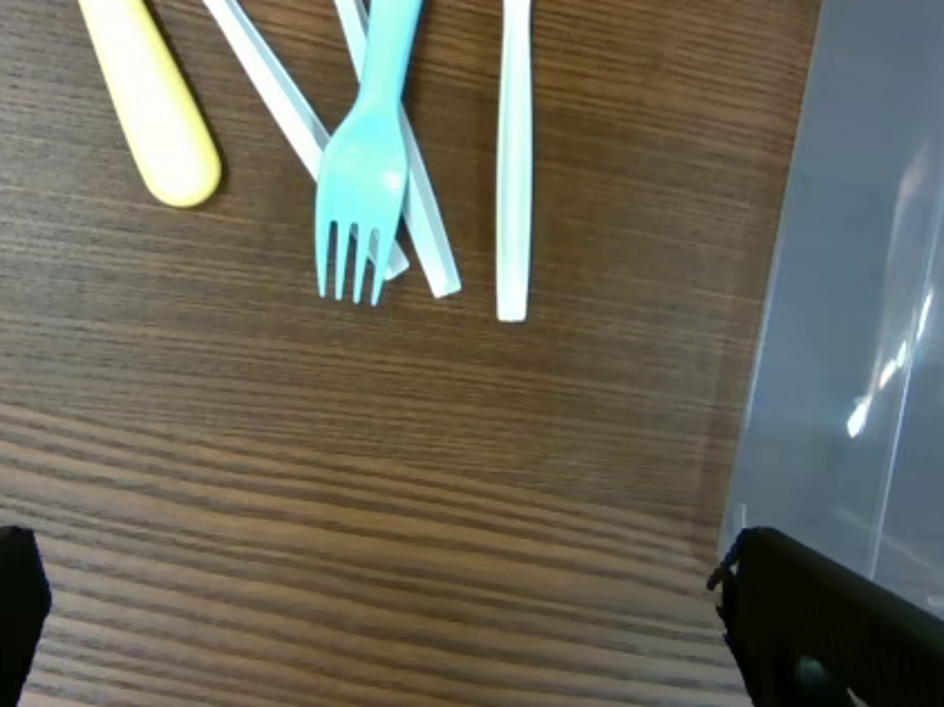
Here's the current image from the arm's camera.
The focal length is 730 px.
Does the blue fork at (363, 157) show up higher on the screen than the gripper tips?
Yes.
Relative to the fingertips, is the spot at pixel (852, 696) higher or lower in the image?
Lower.
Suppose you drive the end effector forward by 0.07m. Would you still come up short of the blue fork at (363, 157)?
Yes.
